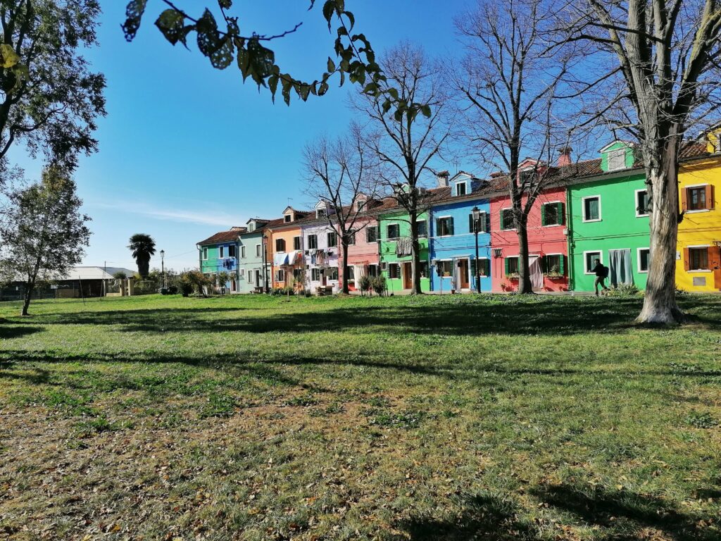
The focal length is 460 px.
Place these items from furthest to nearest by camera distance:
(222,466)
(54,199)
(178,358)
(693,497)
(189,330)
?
(54,199) → (189,330) → (178,358) → (222,466) → (693,497)

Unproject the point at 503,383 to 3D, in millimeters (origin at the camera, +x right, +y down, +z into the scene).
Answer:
(2044, 1620, 6559)

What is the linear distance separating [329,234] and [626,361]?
3641 cm

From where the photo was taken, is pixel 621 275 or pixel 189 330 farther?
pixel 621 275

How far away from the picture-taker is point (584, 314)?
13.6 m

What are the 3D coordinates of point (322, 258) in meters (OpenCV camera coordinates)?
(-3.64, -1.17, 43.38)

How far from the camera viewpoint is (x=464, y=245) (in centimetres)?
3328

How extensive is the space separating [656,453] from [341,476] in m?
2.71

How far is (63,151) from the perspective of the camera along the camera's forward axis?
582 inches

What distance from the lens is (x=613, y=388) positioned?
6039 millimetres

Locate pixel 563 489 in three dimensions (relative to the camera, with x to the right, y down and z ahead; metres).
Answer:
(1.48, 1.60, 3.34)

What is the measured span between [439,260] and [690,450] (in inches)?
1215

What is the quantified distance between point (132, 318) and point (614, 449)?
21.4 metres

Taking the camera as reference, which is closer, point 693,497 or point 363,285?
point 693,497

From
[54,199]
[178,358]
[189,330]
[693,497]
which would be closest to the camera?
[693,497]

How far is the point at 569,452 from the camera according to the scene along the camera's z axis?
4000 millimetres

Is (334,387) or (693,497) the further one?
(334,387)

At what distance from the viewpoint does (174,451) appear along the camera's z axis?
14.4 ft

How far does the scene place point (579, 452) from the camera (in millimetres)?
3992

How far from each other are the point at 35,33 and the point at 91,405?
12.9m

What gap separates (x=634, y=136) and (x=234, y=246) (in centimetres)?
4801

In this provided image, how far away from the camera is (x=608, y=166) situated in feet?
88.5

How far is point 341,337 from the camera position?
11781 millimetres
